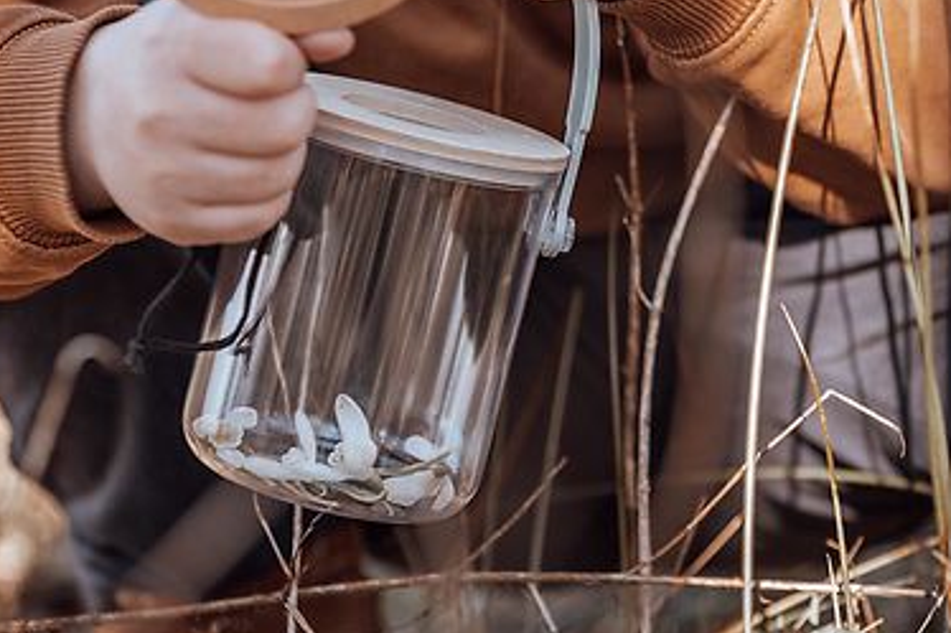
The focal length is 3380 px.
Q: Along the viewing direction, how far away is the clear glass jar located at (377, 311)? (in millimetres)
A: 1014 mm
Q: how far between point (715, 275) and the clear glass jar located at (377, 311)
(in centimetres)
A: 25.5 cm
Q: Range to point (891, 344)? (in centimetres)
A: 121.8 cm
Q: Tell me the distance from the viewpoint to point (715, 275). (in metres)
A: 1.238 m
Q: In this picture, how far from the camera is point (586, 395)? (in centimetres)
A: 126.6 cm
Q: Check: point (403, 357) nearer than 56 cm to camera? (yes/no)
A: no
